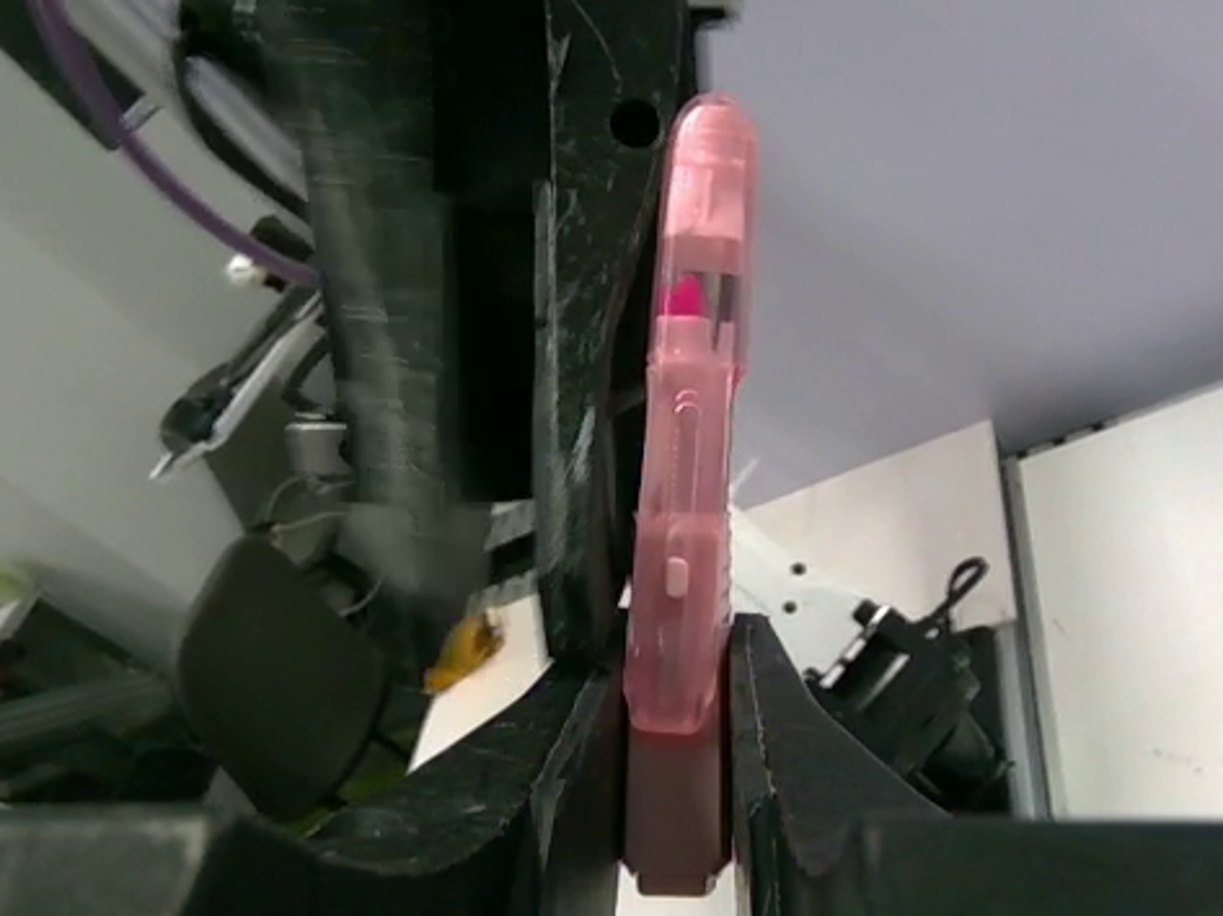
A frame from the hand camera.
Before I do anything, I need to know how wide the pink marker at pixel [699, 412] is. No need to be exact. From the image, the width of the pink marker at pixel [699, 412] is estimated at 1 cm.
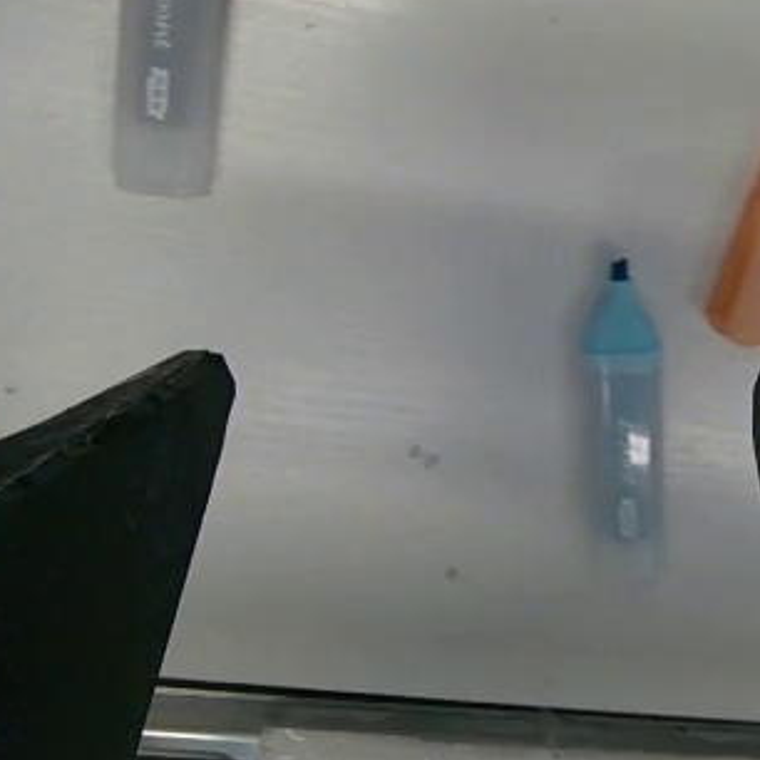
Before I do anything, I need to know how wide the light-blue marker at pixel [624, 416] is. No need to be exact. From the image, the width of the light-blue marker at pixel [624, 416] is estimated at 2 cm.
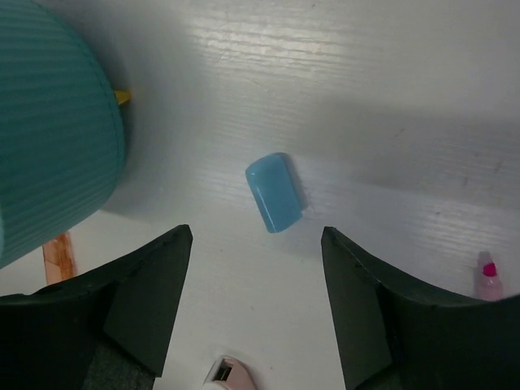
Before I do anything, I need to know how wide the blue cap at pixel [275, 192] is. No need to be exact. From the image, the width of the blue cap at pixel [275, 192] is estimated at 2 cm.
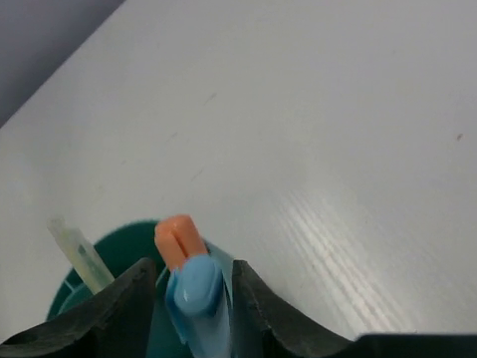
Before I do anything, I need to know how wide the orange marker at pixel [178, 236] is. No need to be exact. From the image, the width of the orange marker at pixel [178, 236] is estimated at 2 cm.
